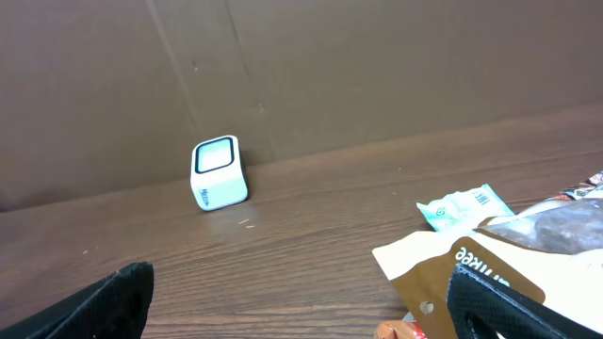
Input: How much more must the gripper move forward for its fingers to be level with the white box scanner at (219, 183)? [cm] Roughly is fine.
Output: Roughly 39 cm
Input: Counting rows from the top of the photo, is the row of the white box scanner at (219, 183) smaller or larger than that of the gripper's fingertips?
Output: Smaller
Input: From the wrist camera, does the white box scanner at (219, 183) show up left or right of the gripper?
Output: Left
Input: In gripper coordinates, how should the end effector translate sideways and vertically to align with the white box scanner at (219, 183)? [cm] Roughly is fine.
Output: 14 cm left; 17 cm down
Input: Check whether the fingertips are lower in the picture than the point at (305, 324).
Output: No
